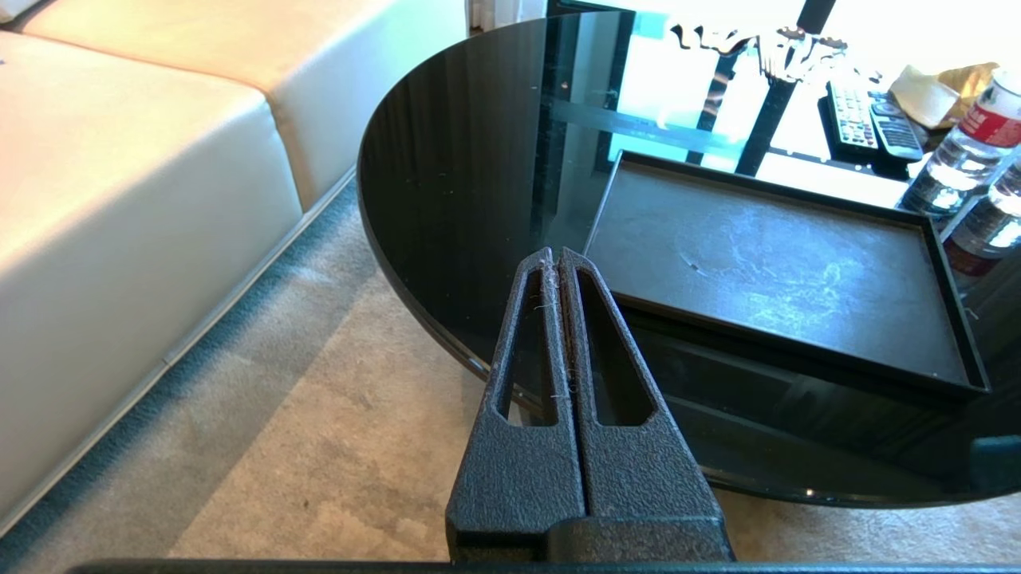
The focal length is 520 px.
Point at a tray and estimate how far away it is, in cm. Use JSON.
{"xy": [788, 268], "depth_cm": 53.0}
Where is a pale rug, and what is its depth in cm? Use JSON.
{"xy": [281, 457], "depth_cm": 83.8}
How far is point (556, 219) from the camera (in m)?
0.575
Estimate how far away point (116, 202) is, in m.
0.633
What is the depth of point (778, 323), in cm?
48.1
